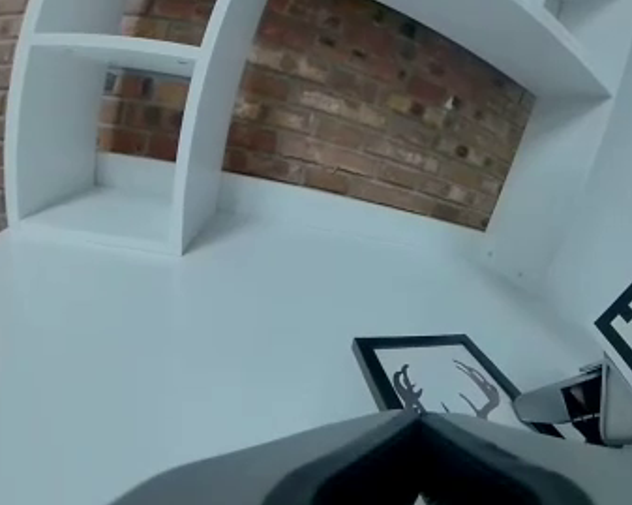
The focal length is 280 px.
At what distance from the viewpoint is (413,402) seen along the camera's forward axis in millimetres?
216

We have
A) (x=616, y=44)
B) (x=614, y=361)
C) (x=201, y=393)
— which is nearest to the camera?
(x=614, y=361)

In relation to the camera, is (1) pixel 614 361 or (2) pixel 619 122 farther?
(2) pixel 619 122

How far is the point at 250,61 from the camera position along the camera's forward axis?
1.914 feet

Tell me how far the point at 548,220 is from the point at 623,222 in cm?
18.0

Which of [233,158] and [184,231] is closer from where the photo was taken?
[184,231]

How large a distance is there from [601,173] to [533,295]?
0.326 m

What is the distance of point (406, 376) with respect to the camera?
24.7 centimetres

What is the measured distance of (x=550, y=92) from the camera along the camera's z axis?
0.499 meters

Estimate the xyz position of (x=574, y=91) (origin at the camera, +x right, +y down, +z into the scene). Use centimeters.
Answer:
(55.4, -40.0, 42.1)

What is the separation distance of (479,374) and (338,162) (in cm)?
57.4

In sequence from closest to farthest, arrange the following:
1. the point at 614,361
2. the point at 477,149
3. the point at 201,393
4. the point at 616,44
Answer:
the point at 614,361 → the point at 201,393 → the point at 616,44 → the point at 477,149

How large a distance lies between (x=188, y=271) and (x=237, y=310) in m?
0.102

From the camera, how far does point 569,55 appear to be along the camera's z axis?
0.323 meters

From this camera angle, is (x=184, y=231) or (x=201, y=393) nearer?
(x=201, y=393)

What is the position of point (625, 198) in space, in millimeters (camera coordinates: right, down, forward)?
(576, -122, 327)

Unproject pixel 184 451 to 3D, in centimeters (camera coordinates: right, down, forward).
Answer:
(-9.5, 12.5, 17.0)

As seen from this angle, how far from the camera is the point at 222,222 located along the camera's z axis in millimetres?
552

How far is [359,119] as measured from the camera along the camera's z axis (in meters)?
0.651

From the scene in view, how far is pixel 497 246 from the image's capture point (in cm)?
66.1

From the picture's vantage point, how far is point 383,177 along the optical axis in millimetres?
713

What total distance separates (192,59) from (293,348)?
34.5 cm

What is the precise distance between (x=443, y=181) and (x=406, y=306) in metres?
0.501
